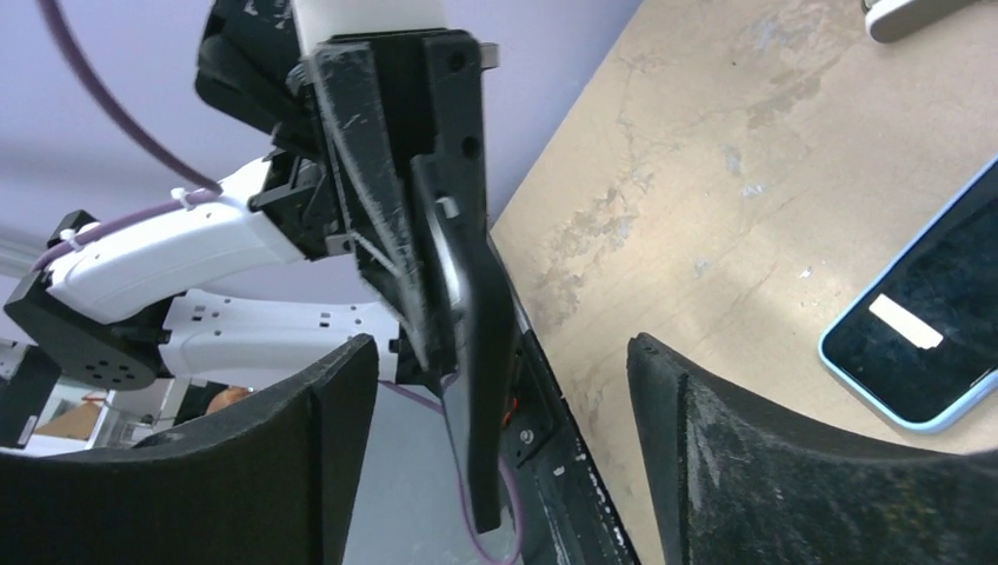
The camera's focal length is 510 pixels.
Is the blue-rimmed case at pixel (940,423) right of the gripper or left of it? right
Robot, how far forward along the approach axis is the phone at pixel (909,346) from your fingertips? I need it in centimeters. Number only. 6.2
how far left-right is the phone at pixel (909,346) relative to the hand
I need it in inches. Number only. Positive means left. -8.4
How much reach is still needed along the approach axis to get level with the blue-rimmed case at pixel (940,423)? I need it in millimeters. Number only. 22
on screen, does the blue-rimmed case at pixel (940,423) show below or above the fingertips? below
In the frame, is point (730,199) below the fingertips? no
